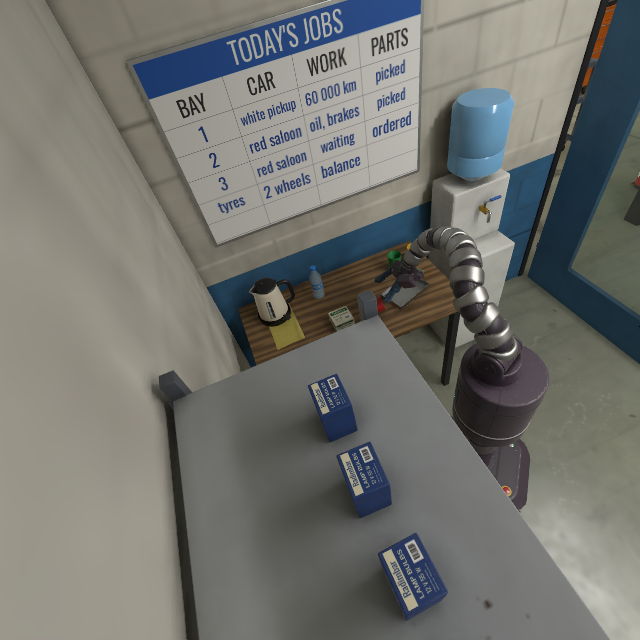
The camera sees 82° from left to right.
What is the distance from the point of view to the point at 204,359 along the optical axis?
47.66 inches

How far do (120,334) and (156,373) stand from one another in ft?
0.414

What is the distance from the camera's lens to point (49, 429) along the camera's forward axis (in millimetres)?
380

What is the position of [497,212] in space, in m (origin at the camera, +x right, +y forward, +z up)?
(0.985, 2.027, 0.597)

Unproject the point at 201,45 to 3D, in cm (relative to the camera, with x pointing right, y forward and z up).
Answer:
(-40.9, 126.0, 94.7)

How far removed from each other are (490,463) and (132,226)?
1897 mm

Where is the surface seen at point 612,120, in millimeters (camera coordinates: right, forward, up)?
(1500, 1873, 1023)

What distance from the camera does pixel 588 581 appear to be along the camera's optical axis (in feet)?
5.437

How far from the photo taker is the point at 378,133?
1.703 metres

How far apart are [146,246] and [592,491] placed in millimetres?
2351

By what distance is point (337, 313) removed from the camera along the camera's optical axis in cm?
184.6

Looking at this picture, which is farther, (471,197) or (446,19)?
(471,197)

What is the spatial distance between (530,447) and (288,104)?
2158 millimetres

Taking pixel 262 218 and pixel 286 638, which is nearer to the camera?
pixel 286 638

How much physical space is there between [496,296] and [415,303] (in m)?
0.789

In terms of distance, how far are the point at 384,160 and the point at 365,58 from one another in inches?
17.62

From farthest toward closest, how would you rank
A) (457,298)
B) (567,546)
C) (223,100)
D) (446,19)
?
(567,546)
(446,19)
(223,100)
(457,298)

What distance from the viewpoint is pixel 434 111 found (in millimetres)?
1745

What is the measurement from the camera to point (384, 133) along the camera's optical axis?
1.714m

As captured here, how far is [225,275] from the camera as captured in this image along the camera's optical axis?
1.930 meters

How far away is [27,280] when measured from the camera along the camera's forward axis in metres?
0.446

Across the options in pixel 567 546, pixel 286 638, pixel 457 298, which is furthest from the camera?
pixel 567 546

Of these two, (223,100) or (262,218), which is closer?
(223,100)
